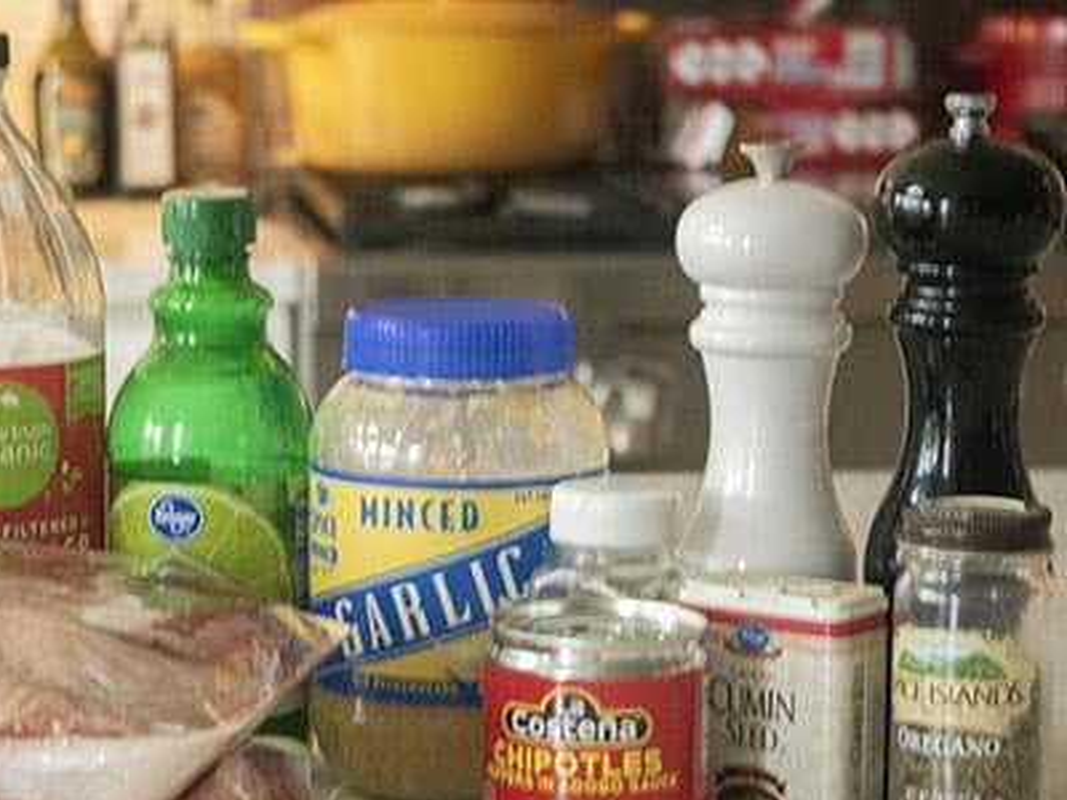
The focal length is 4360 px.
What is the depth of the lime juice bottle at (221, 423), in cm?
149.4
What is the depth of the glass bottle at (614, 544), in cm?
138.9
